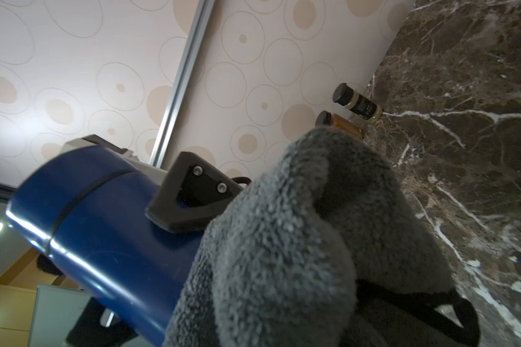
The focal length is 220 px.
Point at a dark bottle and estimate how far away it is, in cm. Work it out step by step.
Pixel: (346, 97)
Endpoints: (335, 89), (378, 118)
Span in the image = sqrt((378 - 335)^2 + (118 - 89)^2) = 52 px
True span ≈ 11.3 cm
Depth = focal length * true span / span in the image = 220 * 11.3 / 52 = 47.8 cm
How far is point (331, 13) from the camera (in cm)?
54.4
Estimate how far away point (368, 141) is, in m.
0.495
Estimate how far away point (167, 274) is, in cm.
10.3
